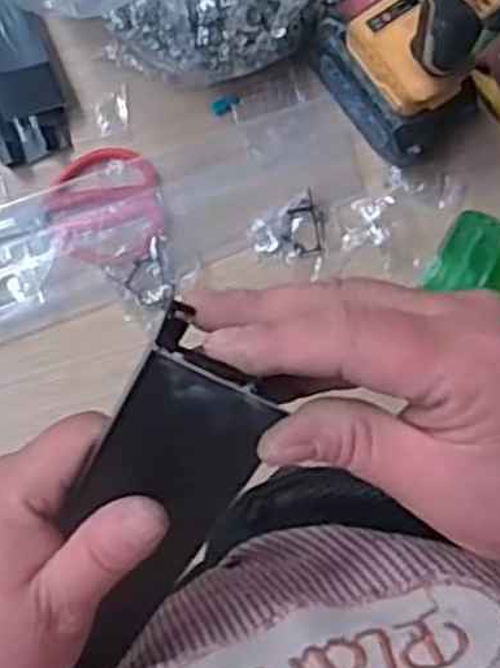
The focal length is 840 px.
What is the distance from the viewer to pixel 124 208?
25.10 inches

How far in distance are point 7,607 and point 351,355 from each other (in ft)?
0.48

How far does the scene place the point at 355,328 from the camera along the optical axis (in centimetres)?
24.4

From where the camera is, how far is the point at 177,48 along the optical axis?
60.1cm

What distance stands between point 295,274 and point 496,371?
0.41 m

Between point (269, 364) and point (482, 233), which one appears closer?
point (269, 364)

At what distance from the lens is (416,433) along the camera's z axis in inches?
10.27

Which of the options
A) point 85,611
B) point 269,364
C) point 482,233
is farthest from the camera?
point 482,233

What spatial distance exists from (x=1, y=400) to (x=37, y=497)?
0.34 meters

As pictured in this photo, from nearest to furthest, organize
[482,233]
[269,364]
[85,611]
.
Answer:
[269,364]
[85,611]
[482,233]

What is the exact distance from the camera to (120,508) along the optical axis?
285mm

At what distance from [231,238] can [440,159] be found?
18.1 centimetres

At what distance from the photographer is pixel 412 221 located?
0.66 m

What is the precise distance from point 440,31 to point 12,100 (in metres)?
0.33

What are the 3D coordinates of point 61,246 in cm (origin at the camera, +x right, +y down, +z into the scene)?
(-14.2, -6.7, 62.6)

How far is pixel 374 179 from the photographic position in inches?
26.06

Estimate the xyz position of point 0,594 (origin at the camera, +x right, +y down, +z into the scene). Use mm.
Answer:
(-83, 85, 294)

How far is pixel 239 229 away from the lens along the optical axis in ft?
2.10

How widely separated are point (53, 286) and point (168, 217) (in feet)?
0.33

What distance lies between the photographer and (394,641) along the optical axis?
0.30m

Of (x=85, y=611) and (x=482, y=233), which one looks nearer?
(x=85, y=611)

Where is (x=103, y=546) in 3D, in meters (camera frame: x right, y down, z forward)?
(-0.049, 0.069, 0.292)
